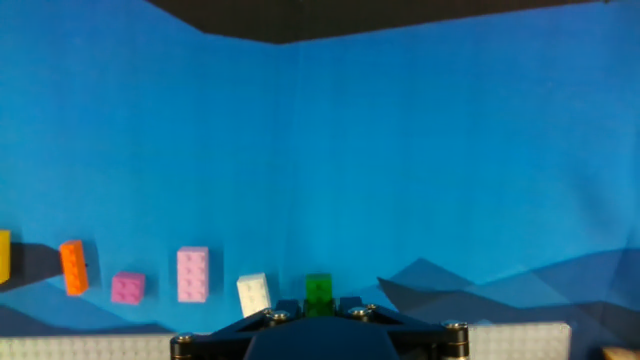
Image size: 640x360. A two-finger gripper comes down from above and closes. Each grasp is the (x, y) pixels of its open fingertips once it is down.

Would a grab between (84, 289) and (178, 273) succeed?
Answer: No

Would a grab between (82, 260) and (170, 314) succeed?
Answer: No

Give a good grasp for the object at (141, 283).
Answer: [[100, 283], [163, 288]]

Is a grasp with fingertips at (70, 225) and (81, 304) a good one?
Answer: Yes

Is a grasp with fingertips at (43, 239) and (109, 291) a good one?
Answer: No

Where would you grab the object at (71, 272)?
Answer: [[51, 266], [101, 264]]

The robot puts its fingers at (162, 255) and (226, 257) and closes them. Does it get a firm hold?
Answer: Yes

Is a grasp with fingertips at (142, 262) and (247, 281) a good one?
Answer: No

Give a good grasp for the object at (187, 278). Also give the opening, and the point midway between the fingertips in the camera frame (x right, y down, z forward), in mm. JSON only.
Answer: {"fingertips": [[163, 271], [226, 272]], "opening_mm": 39, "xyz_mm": [-80, 53, 281]}

